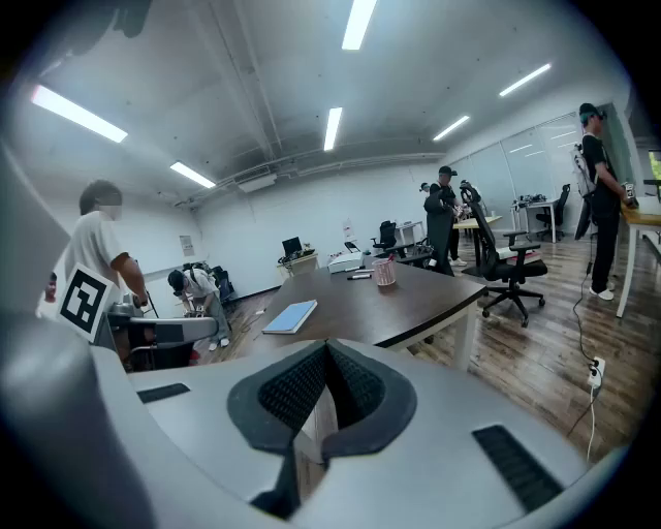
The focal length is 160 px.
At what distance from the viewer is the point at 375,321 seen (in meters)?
0.426

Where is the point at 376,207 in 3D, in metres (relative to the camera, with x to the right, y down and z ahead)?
(1.424, -1.614, 4.338)

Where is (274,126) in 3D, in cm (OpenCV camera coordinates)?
(-105.4, -265.7, 240.0)

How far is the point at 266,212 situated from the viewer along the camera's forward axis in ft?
13.503

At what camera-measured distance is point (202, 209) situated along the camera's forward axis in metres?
3.902

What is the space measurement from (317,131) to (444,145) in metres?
4.410

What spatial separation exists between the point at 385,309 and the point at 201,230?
5.448 metres

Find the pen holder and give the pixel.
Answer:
(384, 272)

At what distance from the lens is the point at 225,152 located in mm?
2683

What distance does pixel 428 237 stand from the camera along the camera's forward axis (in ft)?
4.317

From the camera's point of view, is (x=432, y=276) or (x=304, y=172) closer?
(x=432, y=276)

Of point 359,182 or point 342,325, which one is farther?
point 359,182

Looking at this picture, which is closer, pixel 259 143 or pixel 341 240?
pixel 259 143

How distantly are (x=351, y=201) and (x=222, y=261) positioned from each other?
4167 mm

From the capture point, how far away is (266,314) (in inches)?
27.93

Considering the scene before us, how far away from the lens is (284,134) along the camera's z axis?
2887mm

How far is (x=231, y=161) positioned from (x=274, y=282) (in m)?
3.377

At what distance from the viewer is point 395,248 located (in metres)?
1.558
